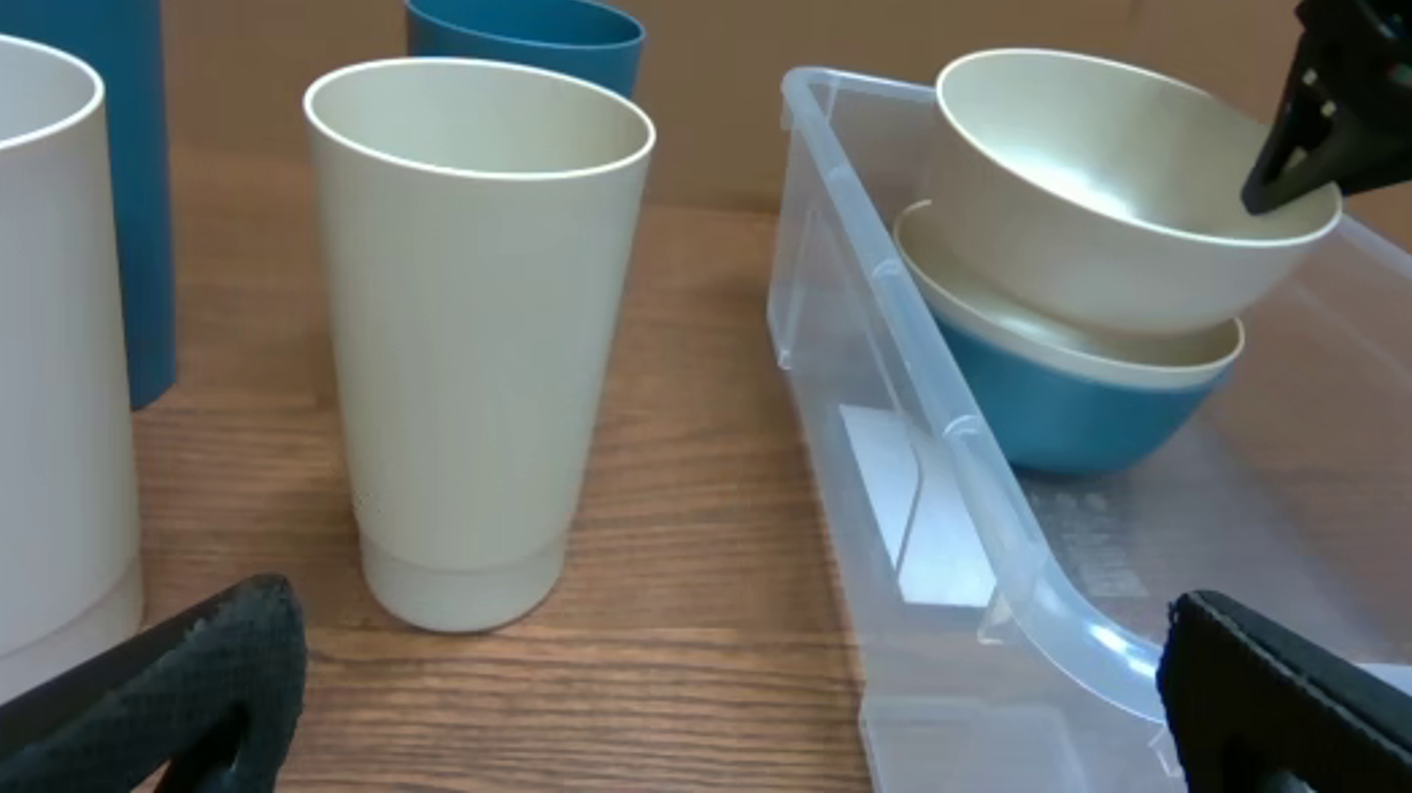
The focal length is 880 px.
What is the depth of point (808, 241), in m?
0.404
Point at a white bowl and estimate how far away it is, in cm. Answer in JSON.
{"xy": [1094, 157], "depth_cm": 43.3}
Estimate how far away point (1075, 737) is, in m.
0.163
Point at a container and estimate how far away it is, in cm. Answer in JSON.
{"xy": [1370, 494], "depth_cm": 38.2}
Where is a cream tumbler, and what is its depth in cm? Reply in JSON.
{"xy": [441, 268], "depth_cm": 20.8}
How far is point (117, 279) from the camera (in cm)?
21.4
